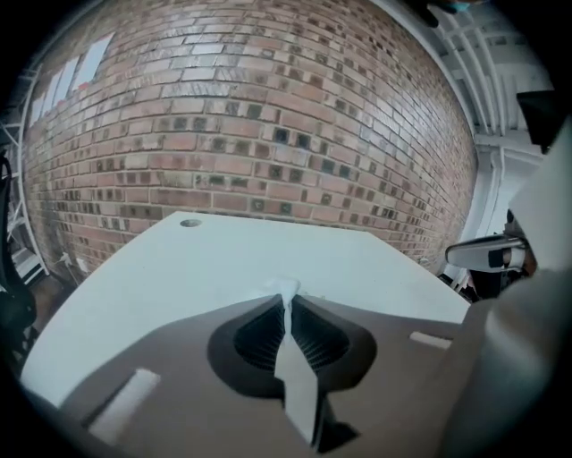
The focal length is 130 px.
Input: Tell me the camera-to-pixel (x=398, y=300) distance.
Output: 188 millimeters.
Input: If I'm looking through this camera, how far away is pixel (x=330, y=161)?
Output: 447 millimeters.
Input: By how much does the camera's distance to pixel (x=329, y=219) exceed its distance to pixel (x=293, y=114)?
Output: 179 millimeters.
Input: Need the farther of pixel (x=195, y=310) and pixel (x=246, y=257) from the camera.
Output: Pixel (x=246, y=257).
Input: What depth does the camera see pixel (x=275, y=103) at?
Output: 335 millimeters.
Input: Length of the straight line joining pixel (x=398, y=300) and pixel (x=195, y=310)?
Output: 320 millimeters.
